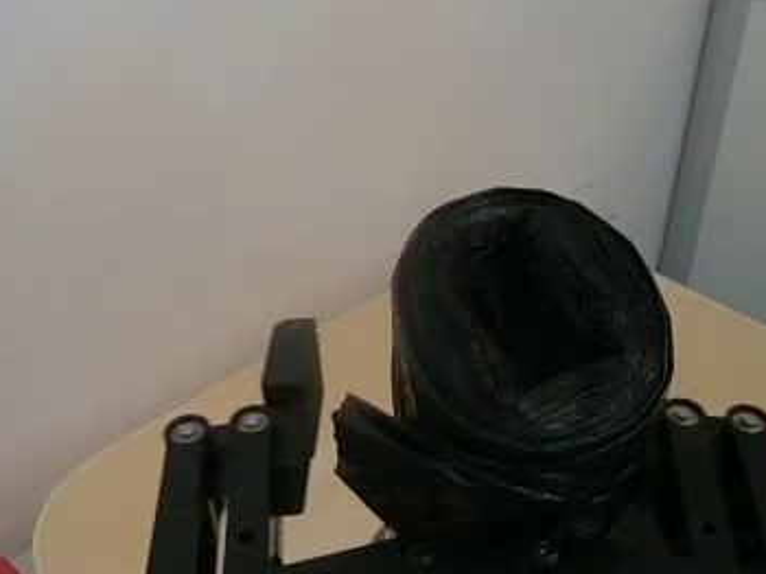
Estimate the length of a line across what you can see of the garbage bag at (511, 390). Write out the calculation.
True span ≈ 5.6 cm
Opposite edges: (453, 538), (584, 208)
Span in pixels = √((584 - 453)² + (538 - 208)²) = 355 px
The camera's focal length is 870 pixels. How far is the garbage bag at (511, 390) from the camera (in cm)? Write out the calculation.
Depth = focal length × true span / span in pixels = 870 × 5.6 / 355 = 13.7 cm
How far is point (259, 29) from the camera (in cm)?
44.9
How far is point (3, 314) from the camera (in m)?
0.40
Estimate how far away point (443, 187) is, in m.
0.62
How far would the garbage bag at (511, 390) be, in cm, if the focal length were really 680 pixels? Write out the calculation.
Depth = focal length × true span / span in pixels = 680 × 5.6 / 355 = 10.7 cm
